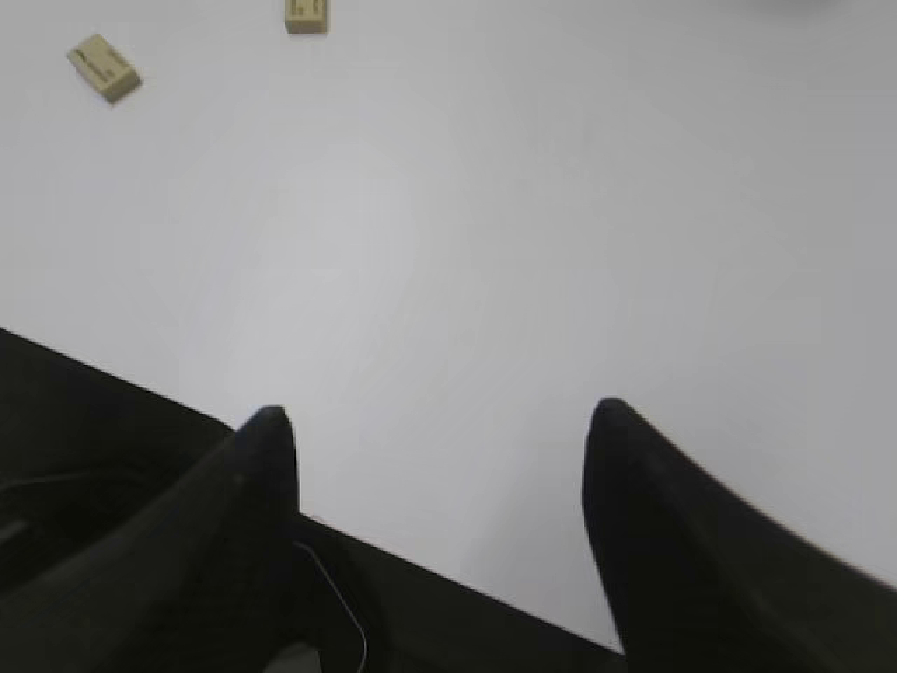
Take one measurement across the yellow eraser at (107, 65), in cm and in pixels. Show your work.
Real size ≈ 2.1 cm
Opposite edges: (90, 82), (119, 54)
Size in pixels = sqrt((119 - 90)^2 + (82 - 54)^2) = 40 px
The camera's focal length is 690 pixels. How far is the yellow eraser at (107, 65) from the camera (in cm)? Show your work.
Distance = focal length * real size / size in pixels = 690 * 2.1 / 40 = 36.2 cm
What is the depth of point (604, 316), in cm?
33.9
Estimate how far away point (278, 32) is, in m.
0.38
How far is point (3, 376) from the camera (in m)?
1.02
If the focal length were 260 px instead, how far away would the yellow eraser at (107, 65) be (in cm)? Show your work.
Distance = focal length * real size / size in pixels = 260 * 2.1 / 40 = 13.7 cm
